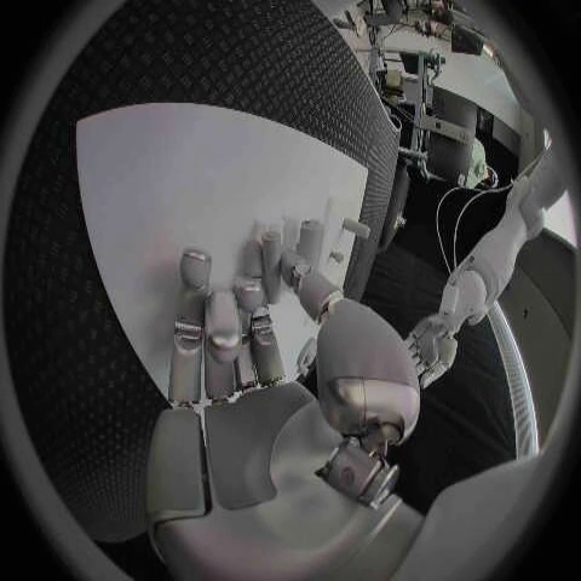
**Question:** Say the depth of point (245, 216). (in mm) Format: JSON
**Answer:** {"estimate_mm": 118}

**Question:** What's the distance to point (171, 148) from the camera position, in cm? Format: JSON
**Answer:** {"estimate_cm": 6.3}

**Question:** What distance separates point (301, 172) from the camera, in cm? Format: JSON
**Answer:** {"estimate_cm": 14.3}

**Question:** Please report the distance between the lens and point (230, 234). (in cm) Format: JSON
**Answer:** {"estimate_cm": 11.4}

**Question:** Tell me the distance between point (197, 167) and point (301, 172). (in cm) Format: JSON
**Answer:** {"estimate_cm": 10.0}

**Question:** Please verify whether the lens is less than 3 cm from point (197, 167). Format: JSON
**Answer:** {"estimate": false}

